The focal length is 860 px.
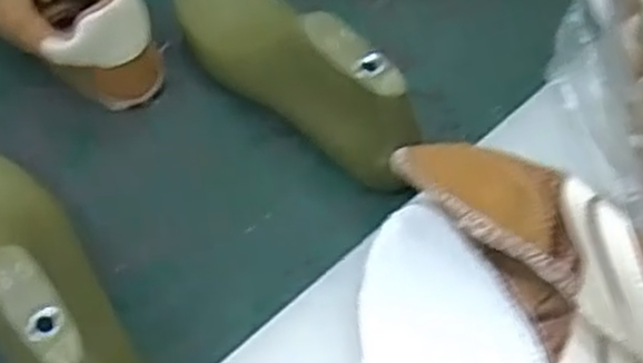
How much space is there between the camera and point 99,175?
1.883ft

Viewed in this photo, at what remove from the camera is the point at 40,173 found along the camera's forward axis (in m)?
0.576

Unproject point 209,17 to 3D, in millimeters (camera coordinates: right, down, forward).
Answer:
(-80, -117, 611)

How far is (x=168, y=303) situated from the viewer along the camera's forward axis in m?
0.508

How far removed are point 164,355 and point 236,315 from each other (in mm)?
48

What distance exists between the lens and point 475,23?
2.032ft

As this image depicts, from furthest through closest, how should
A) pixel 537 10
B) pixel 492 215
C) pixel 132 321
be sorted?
pixel 537 10, pixel 132 321, pixel 492 215

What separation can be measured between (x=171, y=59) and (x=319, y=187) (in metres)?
0.169

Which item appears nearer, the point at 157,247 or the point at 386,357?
the point at 386,357

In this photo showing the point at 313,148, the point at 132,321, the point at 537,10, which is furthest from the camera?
the point at 537,10

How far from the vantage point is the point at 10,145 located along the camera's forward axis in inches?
23.68

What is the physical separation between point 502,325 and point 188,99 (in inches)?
12.33

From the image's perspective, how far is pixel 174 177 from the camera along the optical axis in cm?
56.7

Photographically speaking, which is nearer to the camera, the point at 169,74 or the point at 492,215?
the point at 492,215

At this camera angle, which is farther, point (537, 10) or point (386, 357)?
point (537, 10)

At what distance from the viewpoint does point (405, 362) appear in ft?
1.282

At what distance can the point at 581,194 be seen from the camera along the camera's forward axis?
0.347 m

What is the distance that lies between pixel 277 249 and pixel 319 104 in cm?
9.3

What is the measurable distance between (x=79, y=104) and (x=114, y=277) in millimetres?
164

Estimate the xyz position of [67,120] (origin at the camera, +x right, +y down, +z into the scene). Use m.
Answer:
(-0.182, -0.043, 0.616)

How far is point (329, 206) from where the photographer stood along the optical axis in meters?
0.534

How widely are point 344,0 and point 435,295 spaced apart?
31.9cm

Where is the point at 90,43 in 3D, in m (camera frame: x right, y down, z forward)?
(-0.153, -0.091, 0.570)
